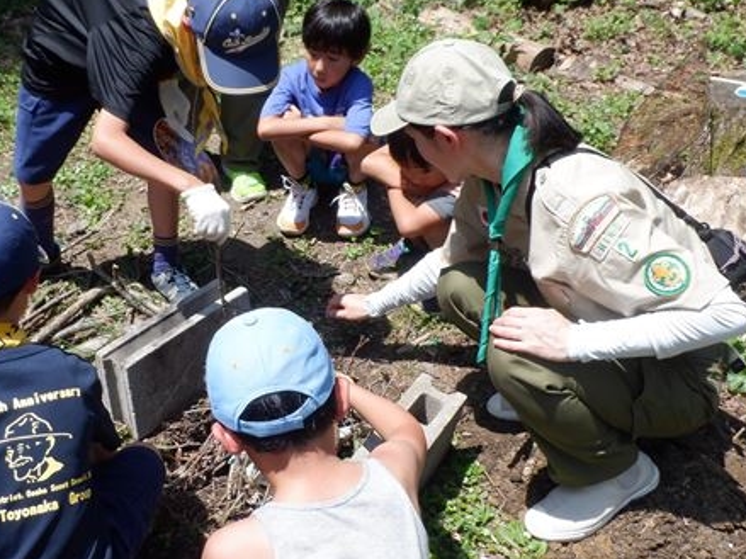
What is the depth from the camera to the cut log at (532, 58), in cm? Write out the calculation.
Edges: (503, 52), (554, 62)
Actual size across the line of sight ≈ 27.7 cm
Size in pixels = sqrt((554 - 503)^2 + (62 - 52)^2) = 52 px
Focal length ≈ 980 px
Distance from the camera = focal length * actual size / size in pixels = 980 * 27.7 / 52 = 522.0 cm
